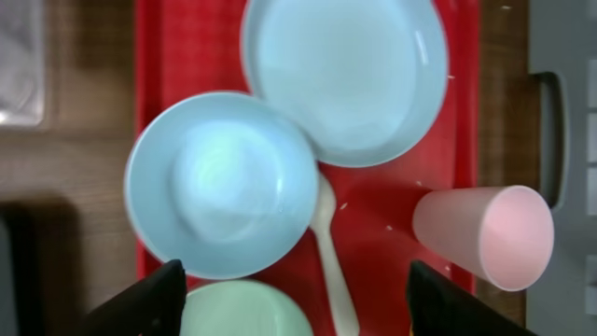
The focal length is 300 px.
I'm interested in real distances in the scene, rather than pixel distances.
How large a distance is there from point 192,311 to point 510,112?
37.5 centimetres

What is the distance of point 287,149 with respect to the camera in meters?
0.227

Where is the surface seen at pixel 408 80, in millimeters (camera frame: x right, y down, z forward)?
(103, -83, 284)

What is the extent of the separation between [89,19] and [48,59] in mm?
39

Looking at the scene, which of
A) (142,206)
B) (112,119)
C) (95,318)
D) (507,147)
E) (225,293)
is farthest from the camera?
(507,147)

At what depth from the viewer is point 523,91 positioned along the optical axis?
0.339 metres

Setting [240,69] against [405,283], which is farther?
[405,283]

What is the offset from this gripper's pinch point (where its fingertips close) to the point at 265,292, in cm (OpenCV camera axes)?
(-2.6, 6.7, 15.0)

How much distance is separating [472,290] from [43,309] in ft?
1.179

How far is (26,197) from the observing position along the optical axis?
0.664ft

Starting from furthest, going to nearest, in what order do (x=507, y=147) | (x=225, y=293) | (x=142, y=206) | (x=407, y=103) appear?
1. (x=507, y=147)
2. (x=407, y=103)
3. (x=225, y=293)
4. (x=142, y=206)

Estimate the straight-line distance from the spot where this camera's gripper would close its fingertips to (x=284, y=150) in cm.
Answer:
14.4

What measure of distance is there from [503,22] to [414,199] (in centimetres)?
22.4

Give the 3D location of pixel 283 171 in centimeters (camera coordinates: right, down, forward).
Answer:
(-1.3, 0.2, 24.1)

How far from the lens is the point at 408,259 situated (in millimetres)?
290

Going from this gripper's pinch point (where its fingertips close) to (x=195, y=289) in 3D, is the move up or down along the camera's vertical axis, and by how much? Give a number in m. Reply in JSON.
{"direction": "down", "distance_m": 0.059}

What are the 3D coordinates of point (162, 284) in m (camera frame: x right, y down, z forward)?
(-0.036, 0.031, 0.080)

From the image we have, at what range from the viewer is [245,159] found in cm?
24.1

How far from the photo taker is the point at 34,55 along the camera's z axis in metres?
0.202

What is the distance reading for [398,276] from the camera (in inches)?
11.31

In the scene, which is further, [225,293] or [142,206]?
[225,293]

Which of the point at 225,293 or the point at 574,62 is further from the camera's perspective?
the point at 574,62

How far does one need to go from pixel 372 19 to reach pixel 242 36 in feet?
0.412

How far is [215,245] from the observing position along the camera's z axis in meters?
0.230

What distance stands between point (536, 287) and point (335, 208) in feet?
0.851

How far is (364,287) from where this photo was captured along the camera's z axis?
10.87 inches

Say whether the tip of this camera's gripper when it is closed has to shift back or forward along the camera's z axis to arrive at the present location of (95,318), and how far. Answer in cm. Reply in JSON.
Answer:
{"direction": "back", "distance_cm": 3.5}
